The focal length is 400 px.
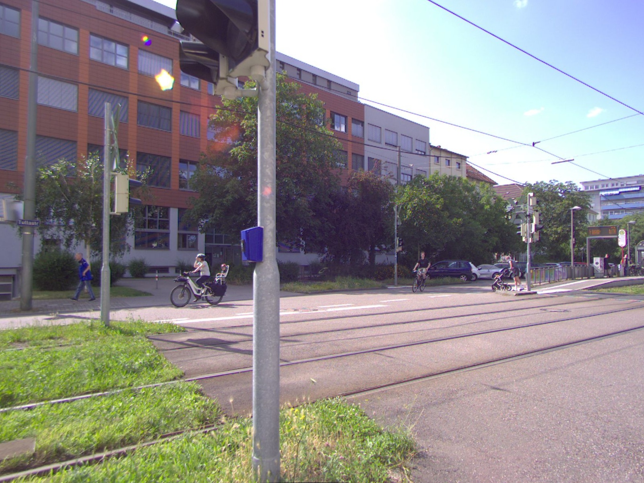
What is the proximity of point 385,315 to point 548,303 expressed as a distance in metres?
6.41

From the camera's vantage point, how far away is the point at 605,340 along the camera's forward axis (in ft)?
22.6

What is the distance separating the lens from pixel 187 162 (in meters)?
35.7

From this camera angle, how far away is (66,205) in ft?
49.2

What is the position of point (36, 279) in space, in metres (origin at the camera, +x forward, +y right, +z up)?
(17.61, -12.94, -1.68)

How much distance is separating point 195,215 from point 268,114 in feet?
80.4

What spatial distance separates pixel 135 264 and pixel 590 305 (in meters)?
28.7

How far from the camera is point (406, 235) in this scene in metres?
28.1

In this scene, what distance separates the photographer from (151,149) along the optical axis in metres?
33.3

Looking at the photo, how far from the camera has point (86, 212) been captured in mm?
15546

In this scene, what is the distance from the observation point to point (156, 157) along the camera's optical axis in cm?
3378

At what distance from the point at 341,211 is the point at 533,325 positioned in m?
22.4

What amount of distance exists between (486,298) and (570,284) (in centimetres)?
978

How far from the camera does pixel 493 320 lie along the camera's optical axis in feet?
28.8

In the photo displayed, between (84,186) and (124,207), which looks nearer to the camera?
(124,207)

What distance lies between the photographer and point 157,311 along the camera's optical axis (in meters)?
10.6

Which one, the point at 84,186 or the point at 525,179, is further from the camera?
the point at 525,179

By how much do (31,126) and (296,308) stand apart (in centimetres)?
983

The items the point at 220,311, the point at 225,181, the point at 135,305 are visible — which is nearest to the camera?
the point at 220,311

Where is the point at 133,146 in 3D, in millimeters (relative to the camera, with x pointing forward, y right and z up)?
(32469, -15644, 7560)

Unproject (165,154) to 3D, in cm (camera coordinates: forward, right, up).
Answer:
(3429, -1370, 730)

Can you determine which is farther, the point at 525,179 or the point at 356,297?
the point at 525,179

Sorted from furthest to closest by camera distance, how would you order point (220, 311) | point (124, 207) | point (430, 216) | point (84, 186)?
point (430, 216)
point (84, 186)
point (220, 311)
point (124, 207)
